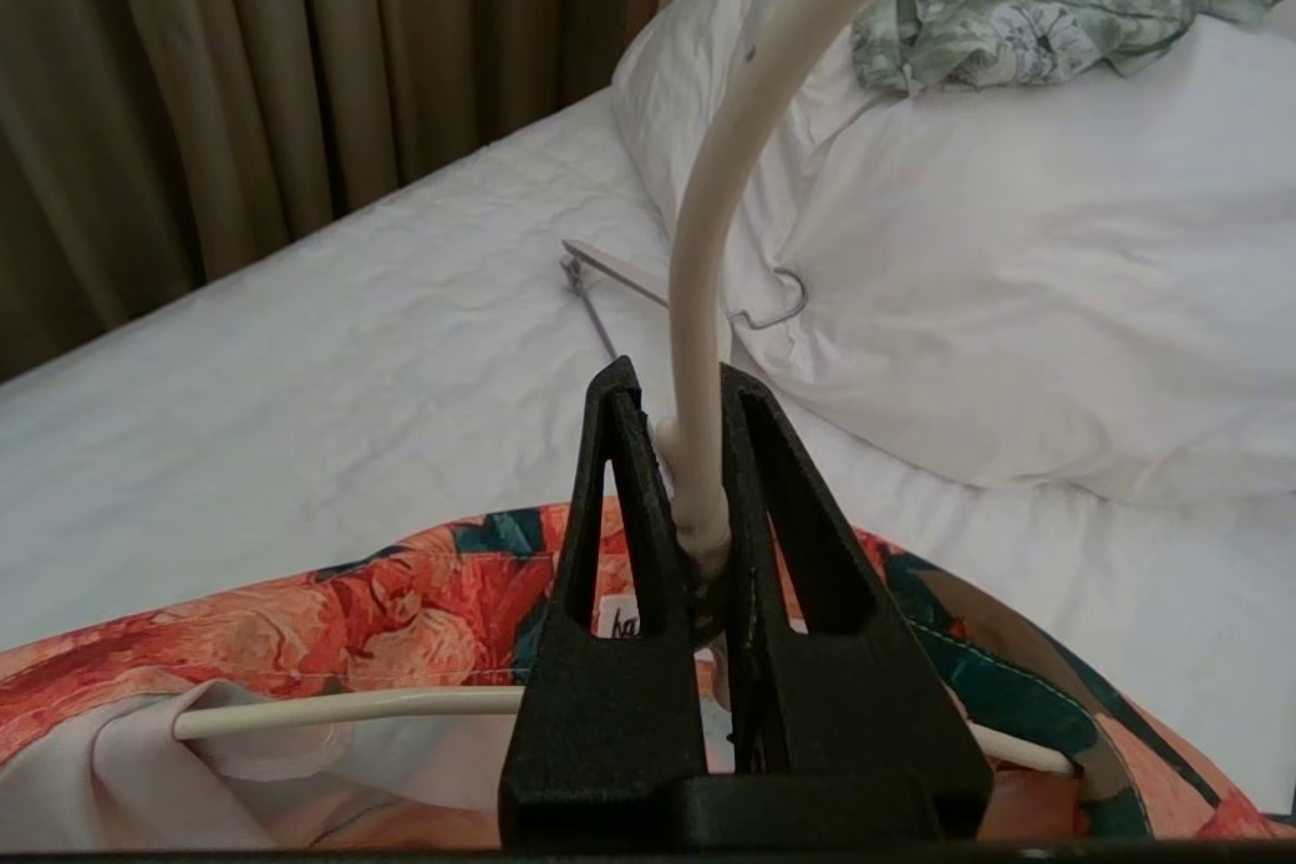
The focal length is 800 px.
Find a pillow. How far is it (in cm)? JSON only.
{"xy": [1102, 252], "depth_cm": 77.4}
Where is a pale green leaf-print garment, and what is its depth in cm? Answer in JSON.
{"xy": [970, 28], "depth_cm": 77.8}
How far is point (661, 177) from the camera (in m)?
1.077
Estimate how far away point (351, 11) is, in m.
1.452
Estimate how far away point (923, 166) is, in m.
0.811
